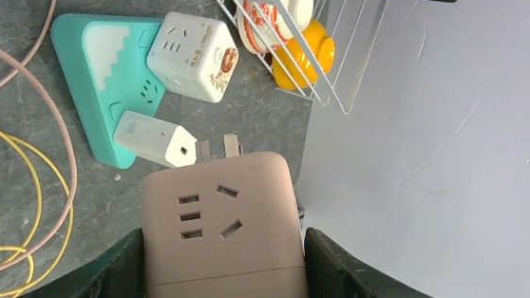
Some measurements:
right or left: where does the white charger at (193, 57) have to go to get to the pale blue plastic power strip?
left
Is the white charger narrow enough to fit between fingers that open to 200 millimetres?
yes
